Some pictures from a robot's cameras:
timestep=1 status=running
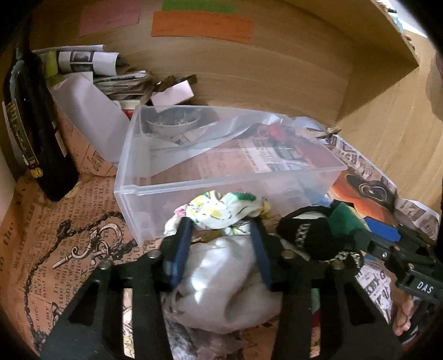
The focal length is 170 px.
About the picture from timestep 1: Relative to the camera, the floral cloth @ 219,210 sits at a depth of 10 centimetres.
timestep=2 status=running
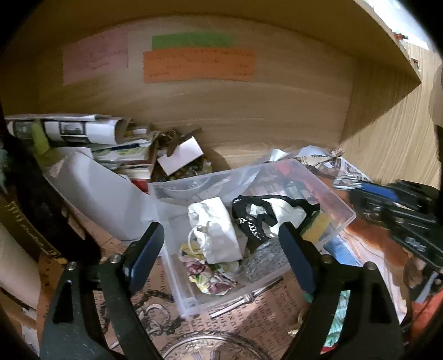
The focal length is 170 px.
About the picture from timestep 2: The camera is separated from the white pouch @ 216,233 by 18 centimetres.
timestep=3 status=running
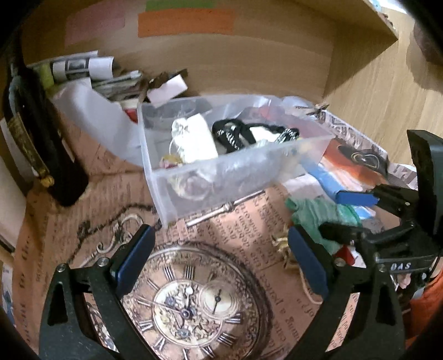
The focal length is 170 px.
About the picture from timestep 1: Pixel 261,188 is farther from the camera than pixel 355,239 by 5 centimetres.
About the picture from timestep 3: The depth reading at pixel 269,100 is 31 centimetres.
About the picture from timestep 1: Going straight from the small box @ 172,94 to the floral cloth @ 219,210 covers 24 centimetres.
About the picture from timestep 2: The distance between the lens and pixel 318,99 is 34 centimetres.
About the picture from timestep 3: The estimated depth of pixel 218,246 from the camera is 16 centimetres.
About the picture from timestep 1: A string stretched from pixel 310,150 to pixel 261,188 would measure 15 centimetres.
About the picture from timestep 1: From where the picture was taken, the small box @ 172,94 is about 26 centimetres away.
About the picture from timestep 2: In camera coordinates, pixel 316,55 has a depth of 26 centimetres.
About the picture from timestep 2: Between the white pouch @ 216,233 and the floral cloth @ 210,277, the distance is 5 centimetres.
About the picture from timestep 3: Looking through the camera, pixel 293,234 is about 10 centimetres away.
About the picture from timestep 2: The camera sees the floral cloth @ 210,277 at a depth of 17 centimetres.
